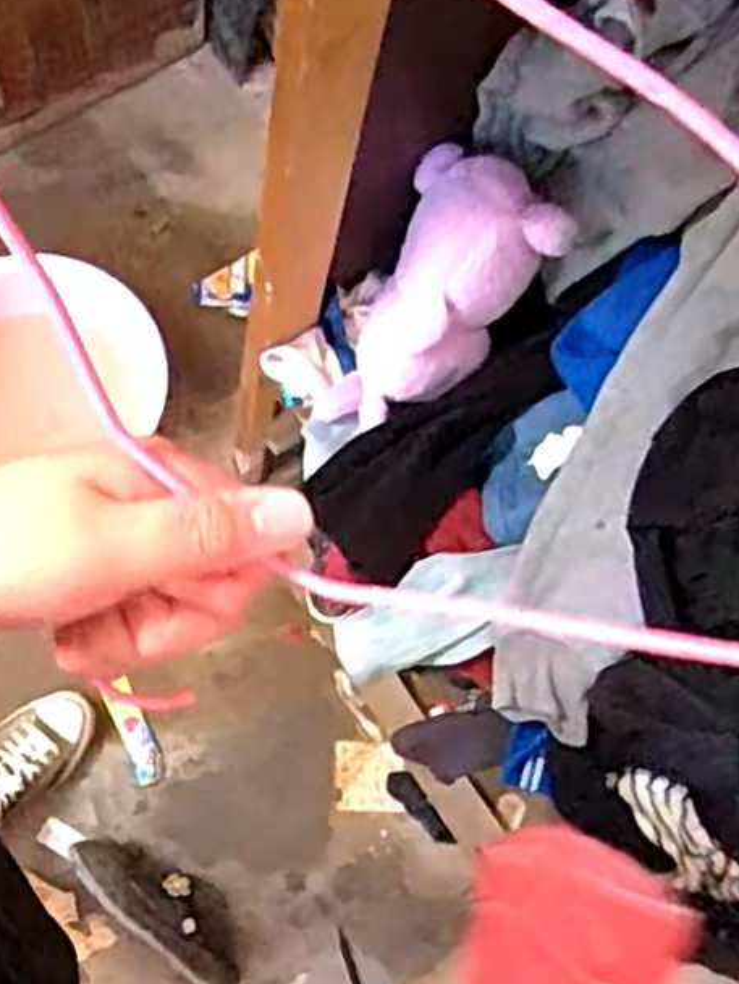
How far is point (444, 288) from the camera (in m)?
0.961
